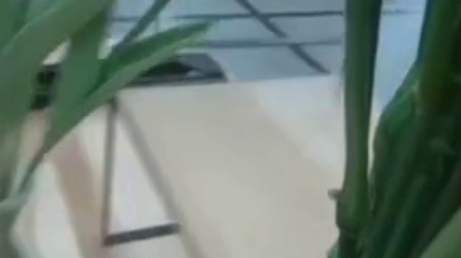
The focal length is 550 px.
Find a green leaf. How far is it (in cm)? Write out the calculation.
Position in the image: (147, 51)
Opposite edges: (50, 123), (183, 25)
Size in pixels = sqrt((183 - 50)^2 + (123 - 25)^2) = 165 px
Real size ≈ 8.0 cm
Depth = focal length * real size / size in pixels = 550 * 8.0 / 165 = 26.7 cm
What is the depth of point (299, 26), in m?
3.124
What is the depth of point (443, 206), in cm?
6.3
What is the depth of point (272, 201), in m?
0.316
